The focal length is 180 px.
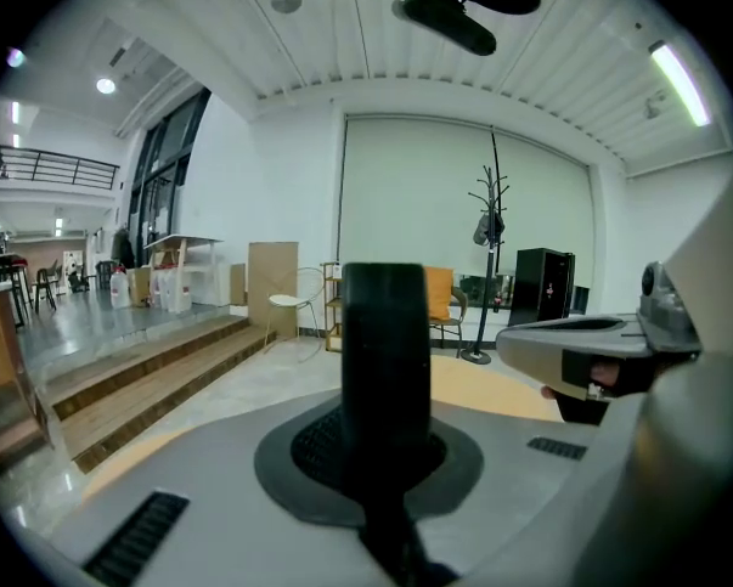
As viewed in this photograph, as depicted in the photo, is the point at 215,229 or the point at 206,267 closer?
the point at 206,267

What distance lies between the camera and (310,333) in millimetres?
1945

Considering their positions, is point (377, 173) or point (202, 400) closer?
point (202, 400)

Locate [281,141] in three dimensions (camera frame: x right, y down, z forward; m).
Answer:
(-0.996, -1.821, 1.721)

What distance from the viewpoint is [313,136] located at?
5.547 ft

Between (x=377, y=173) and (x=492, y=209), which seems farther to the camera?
(x=377, y=173)

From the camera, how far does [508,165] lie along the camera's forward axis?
166.4 cm

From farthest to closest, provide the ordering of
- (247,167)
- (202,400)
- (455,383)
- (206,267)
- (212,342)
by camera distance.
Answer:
(247,167)
(206,267)
(212,342)
(202,400)
(455,383)

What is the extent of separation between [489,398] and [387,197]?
198.0 centimetres

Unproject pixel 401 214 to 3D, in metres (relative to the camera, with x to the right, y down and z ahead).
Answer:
(0.379, -0.851, 1.883)

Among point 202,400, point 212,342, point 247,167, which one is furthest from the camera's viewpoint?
point 247,167

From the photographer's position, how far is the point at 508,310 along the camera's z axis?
1.785m

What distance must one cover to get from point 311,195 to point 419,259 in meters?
1.337

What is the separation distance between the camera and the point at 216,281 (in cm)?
180.4

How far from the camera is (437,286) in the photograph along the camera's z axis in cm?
160.5

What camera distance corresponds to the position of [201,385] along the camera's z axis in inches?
34.41

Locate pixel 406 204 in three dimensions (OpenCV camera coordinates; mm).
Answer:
(433, -959, 1864)

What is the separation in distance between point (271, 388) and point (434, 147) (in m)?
2.790

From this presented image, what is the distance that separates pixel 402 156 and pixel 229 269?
8.009ft

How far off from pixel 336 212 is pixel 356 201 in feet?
0.867

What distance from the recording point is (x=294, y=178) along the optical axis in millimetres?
1766

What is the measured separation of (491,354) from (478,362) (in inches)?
13.15

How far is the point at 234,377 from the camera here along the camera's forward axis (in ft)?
3.539
